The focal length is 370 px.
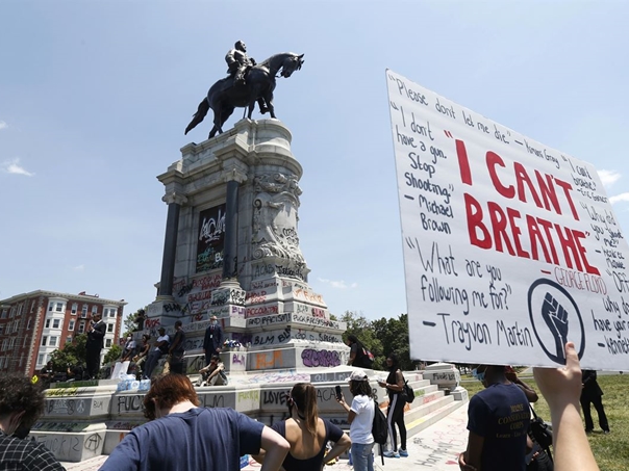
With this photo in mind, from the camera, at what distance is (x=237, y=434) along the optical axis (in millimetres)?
2330

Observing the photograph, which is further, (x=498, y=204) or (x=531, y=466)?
(x=531, y=466)

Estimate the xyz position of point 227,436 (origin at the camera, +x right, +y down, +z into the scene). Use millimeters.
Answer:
(-525, 1214, 2277)

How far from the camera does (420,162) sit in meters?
2.20

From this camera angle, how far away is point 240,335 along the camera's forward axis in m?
13.1

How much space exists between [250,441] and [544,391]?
1704mm

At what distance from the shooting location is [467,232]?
2155 millimetres

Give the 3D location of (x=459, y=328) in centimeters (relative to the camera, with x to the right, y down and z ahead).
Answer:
(72, 46, 184)

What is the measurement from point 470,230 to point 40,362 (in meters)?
72.8

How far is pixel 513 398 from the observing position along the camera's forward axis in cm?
299

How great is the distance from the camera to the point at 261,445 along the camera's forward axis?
2.39 m

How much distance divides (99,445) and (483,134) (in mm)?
10441

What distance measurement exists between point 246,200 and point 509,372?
12981 mm

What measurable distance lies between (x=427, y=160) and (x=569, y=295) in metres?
1.19

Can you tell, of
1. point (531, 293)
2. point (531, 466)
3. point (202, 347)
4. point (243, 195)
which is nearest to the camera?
point (531, 293)

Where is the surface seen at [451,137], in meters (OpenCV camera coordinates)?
(0.90, -0.65, 2.45)

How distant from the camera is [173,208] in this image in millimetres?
17506

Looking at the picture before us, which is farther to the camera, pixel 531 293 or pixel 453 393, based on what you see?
pixel 453 393

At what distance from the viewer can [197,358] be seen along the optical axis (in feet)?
41.7

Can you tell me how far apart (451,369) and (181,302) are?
41.9 ft

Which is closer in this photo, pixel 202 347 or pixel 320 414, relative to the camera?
pixel 320 414

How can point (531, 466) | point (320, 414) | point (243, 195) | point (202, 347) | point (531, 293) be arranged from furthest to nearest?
point (243, 195)
point (202, 347)
point (320, 414)
point (531, 466)
point (531, 293)

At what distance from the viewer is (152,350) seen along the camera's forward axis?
12554mm
